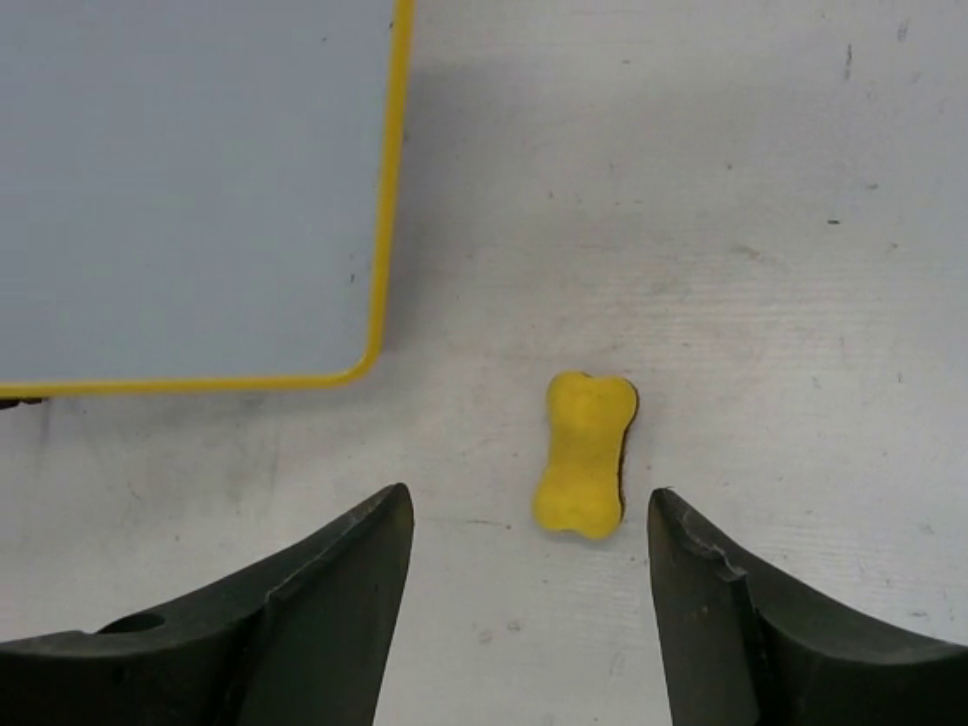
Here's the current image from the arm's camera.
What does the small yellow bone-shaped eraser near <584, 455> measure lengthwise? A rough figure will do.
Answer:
Roughly 0.07 m.
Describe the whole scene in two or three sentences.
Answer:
A small yellow object, shaped like a bone, lies on a scuffed off-white surface. Two dark gripper fingers reach in from the bottom corners, on either side of it. At the upper left is part of a flat grey panel with a yellow rim and a rounded corner.
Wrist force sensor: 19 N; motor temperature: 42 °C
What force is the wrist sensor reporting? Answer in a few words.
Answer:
19 N
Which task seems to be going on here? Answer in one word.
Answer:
Grasping
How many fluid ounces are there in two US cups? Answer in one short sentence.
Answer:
Two US cups hold 16 US fluid ounces.
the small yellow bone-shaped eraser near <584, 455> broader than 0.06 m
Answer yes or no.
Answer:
no
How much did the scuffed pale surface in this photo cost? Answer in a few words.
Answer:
Can't tell from the photo.
